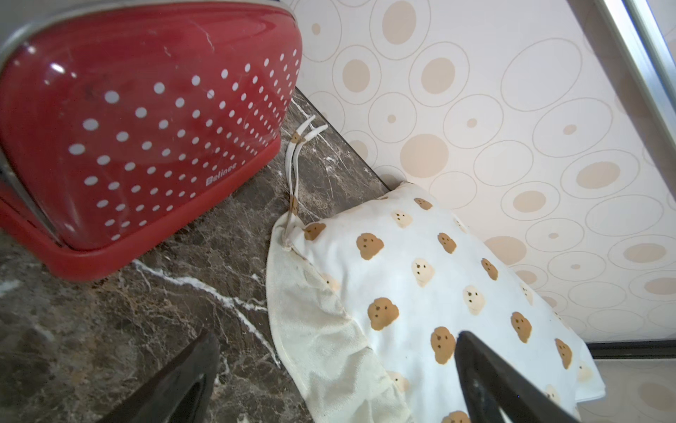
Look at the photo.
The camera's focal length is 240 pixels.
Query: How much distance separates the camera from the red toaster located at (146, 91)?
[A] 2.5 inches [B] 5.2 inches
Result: B
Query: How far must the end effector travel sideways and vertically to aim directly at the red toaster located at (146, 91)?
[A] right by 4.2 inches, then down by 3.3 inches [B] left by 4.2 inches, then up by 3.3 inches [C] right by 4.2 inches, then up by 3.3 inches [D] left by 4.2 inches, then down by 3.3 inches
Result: B
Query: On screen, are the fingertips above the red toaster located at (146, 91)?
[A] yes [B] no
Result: B
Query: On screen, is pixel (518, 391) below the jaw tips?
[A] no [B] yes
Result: B
